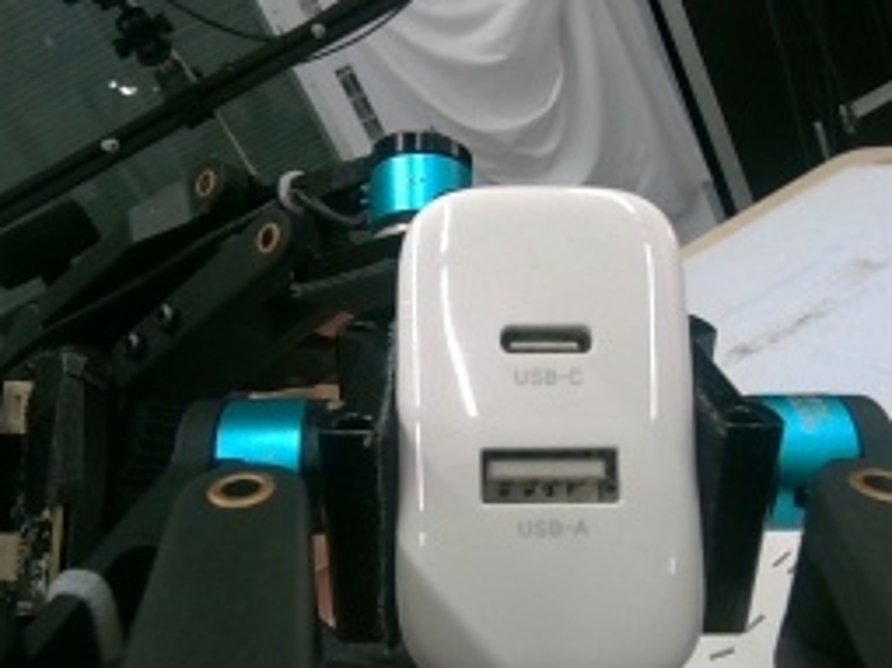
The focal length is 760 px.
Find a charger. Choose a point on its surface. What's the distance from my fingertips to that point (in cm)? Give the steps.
Where the fingertips would meet: pixel (517, 452), depth ≈ 11.2 cm
Charger: pixel (540, 445), depth ≈ 8.2 cm
Ahead = object depth - fingertip depth = 8.2 - 11.2 = -3.0 cm
Right of the fingertips ≈ 0.0 cm
Down from the fingertips ≈ -0.2 cm
Straight-line distance = √(ahead² + right² + down²) = √((-3.0)² + 0.0² + (-0.2)²) = 3.0 cm
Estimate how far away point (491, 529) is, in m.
0.081
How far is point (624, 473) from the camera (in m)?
0.083
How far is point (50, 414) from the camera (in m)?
0.134
